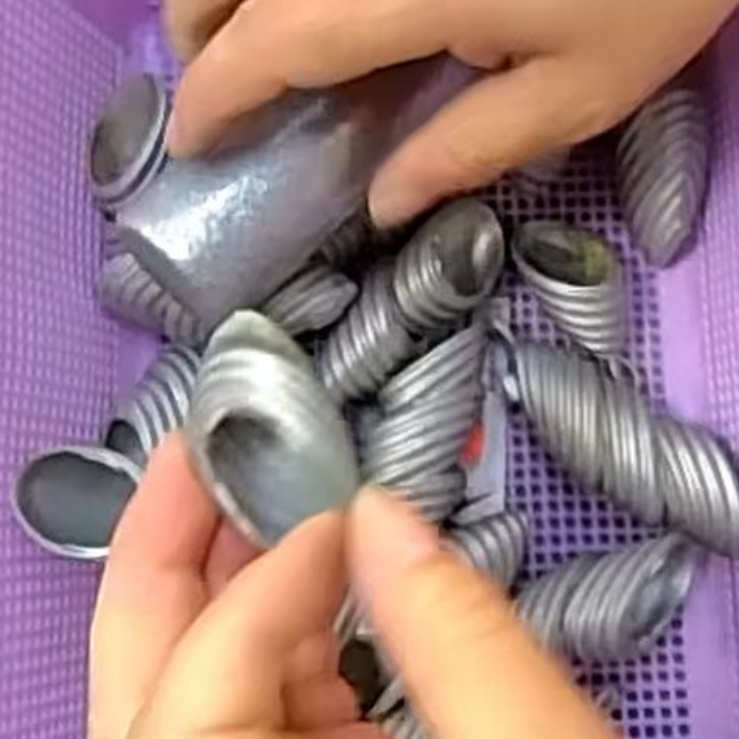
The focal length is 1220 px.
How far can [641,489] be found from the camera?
0.319 metres

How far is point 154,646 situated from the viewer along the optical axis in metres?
0.198

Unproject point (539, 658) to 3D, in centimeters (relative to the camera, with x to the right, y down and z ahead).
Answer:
(2.6, 4.3, 18.5)

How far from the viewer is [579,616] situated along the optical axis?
312mm

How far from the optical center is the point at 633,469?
1.052ft

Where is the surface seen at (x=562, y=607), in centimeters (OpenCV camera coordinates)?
(4.9, 6.0, 31.3)

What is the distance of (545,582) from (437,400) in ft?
0.178

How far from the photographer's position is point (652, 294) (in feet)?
1.128

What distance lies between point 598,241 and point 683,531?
8.4cm

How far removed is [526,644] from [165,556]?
0.203 ft

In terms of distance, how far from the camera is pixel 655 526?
1.039 ft

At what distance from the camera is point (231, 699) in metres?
0.179

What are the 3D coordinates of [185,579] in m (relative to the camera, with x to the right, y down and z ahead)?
(-0.030, 0.035, 0.205)

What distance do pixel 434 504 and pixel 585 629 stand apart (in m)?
0.049

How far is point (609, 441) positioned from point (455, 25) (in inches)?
5.12

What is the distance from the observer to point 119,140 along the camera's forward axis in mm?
336

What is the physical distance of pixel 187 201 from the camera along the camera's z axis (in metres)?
0.280
